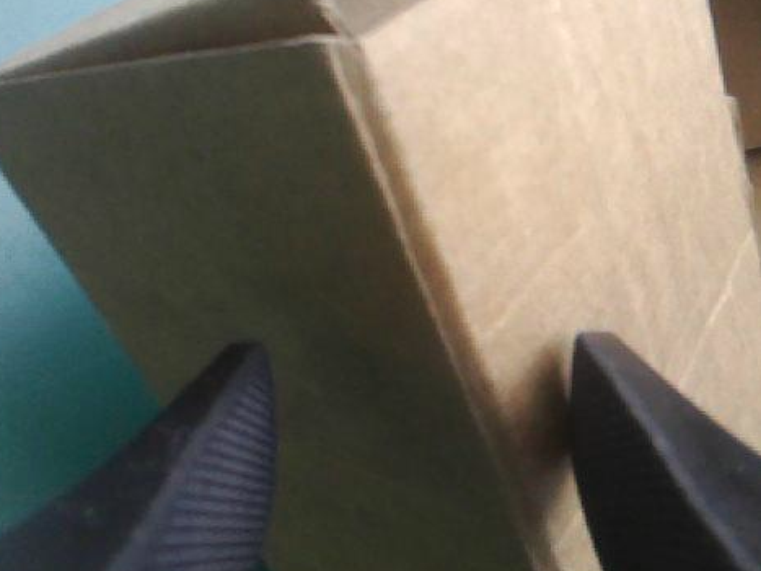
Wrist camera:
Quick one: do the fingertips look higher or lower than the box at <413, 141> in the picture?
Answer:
lower
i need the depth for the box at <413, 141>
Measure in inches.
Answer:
4 in
